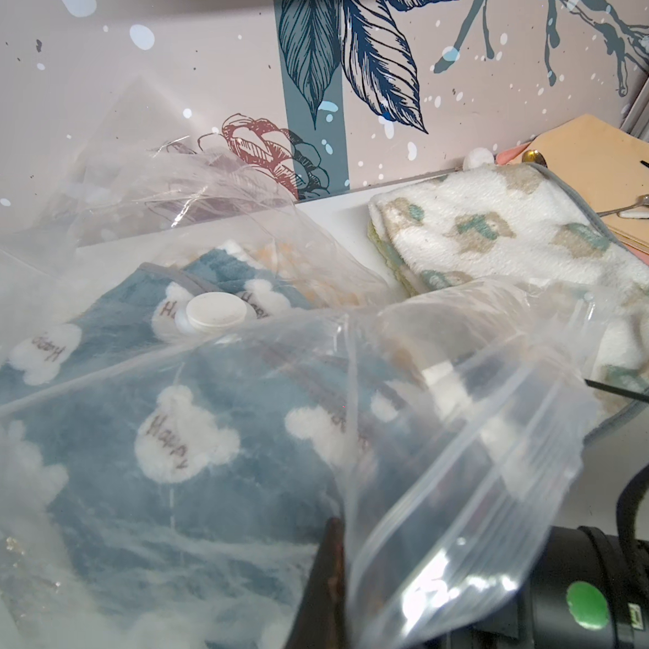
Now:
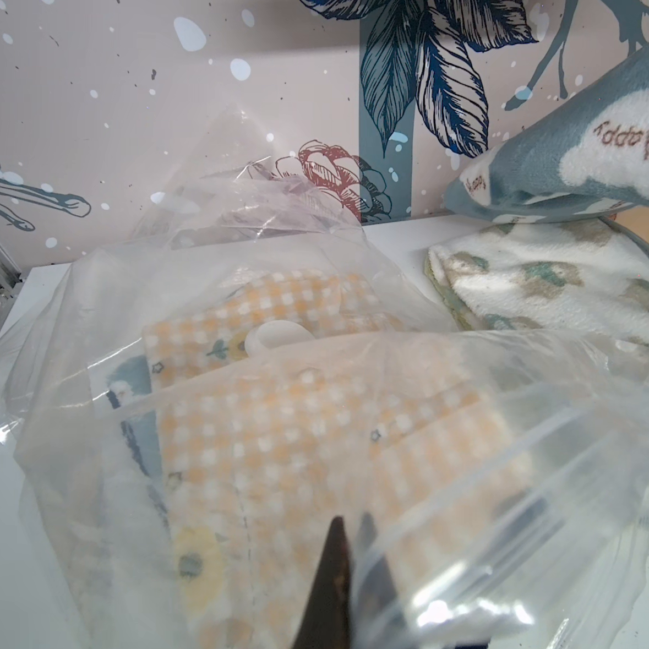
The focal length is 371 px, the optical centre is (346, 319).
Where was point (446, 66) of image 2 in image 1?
[369, 28]
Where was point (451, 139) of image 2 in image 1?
[382, 106]
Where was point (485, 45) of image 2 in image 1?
[408, 3]
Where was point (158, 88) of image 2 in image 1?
[47, 61]
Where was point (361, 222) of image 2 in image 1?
[299, 199]
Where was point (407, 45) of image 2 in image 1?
[326, 5]
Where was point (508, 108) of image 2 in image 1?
[437, 70]
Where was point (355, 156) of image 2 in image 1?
[284, 129]
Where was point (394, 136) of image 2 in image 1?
[324, 105]
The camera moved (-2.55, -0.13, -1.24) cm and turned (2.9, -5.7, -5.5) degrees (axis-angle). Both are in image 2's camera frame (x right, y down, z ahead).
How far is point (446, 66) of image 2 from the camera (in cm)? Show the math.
Same point in image 1: (369, 28)
Lens distortion: small, but non-square pixels can throw off triangulation
Depth: about 50.6 cm
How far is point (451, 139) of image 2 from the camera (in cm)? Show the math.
Same point in image 1: (382, 106)
Lens distortion: small, but non-square pixels can throw off triangulation
Depth: about 57.6 cm
